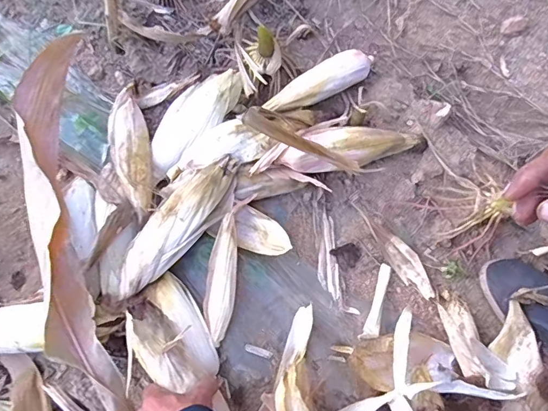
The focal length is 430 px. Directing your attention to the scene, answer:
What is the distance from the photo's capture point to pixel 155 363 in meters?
0.568

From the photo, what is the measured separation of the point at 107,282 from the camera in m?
0.670

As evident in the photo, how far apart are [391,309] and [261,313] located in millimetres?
212

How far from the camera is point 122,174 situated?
0.687 meters

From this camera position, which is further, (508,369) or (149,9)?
(149,9)

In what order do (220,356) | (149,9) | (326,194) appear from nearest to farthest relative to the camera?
(220,356) < (326,194) < (149,9)

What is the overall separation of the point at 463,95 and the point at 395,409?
53.3 centimetres

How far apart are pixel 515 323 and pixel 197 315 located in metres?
0.473

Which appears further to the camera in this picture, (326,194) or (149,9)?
(149,9)

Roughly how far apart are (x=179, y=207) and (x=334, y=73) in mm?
340

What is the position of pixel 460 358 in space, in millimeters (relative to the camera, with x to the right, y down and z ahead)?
(273, 224, 621)

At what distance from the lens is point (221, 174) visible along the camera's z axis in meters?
0.670

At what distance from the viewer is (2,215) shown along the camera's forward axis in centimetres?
73.5

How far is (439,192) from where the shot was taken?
0.713 metres

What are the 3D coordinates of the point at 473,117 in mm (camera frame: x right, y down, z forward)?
(351, -154, 747)

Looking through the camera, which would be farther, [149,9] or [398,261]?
[149,9]

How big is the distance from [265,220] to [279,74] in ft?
0.852

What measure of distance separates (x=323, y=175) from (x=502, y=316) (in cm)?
35.9

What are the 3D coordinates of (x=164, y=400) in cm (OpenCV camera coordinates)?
(-13.0, 23.2, 51.8)

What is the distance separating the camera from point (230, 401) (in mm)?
653

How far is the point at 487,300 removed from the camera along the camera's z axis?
2.207ft

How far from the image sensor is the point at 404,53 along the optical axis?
30.57 inches

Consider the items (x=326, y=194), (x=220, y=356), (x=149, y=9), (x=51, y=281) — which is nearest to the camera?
(x=51, y=281)
